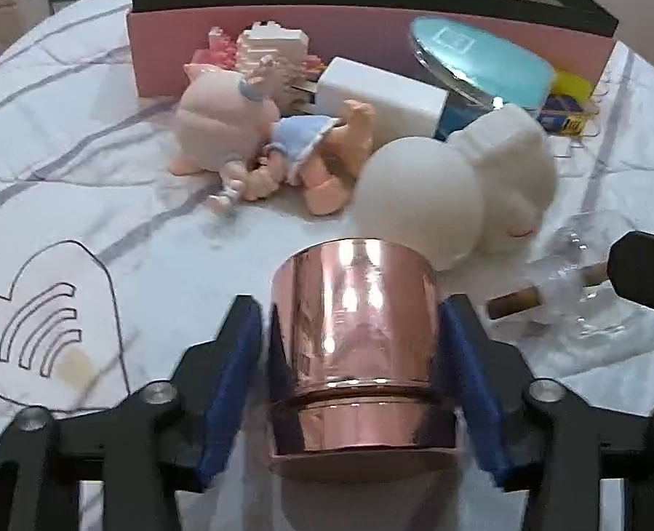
Which is at a greater distance from the camera, pixel (x=529, y=522) or pixel (x=435, y=142)? -> Pixel (x=435, y=142)
Which is at a greater distance from the camera, pixel (x=358, y=475) or pixel (x=511, y=234)? -> Pixel (x=511, y=234)
Which is at a greater distance from the camera, pixel (x=114, y=267) or pixel (x=16, y=344)? -> Pixel (x=114, y=267)
Measure the straight-line distance from pixel (x=16, y=344) to pixel (x=114, y=267). -> About 4 cm
distance from camera to pixel (x=62, y=388)? -> About 11 cm
Quick check: how far is pixel (x=511, y=234) from pixel (x=62, y=388)? -> About 15 cm
